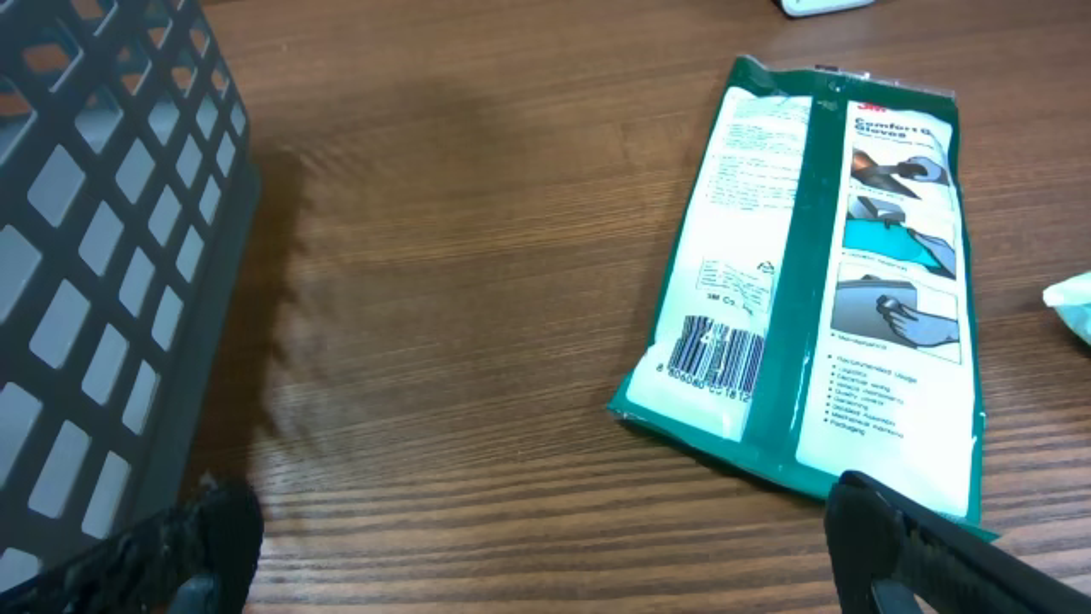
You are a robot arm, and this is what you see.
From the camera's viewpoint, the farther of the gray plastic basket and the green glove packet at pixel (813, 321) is the green glove packet.
